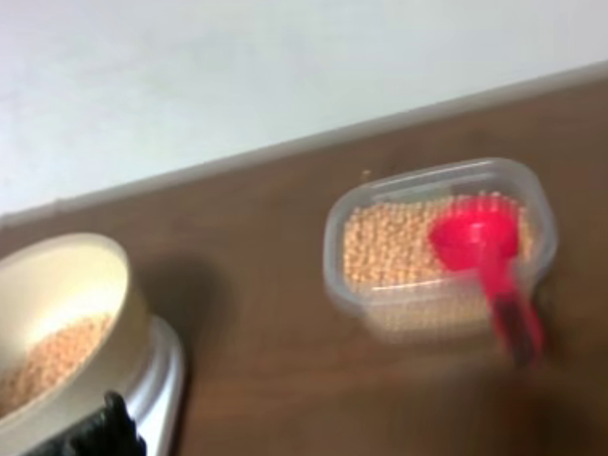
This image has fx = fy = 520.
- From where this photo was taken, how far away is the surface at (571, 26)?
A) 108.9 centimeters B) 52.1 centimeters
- B
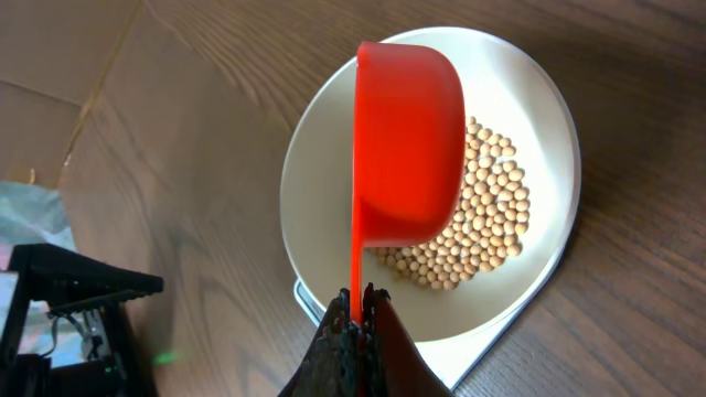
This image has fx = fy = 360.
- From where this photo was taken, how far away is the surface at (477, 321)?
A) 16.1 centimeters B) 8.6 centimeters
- A
